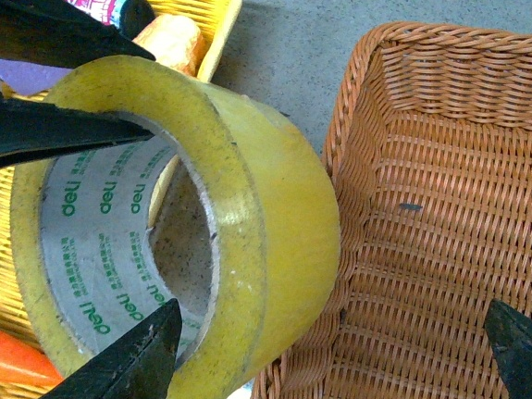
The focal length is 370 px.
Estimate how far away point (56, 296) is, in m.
0.127
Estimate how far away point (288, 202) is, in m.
0.100
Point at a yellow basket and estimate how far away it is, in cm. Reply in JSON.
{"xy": [13, 316], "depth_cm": 27.8}
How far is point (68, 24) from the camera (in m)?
0.095
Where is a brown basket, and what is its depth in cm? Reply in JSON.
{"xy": [463, 124], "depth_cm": 28.7}
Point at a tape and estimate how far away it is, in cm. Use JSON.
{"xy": [250, 269], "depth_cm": 9.1}
